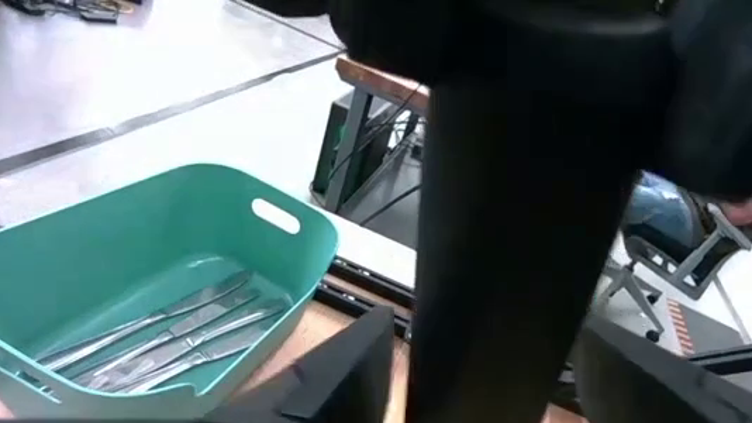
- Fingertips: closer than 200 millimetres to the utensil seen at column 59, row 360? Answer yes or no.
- no
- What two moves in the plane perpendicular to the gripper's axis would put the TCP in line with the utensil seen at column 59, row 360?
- left by 339 millimetres, down by 159 millimetres
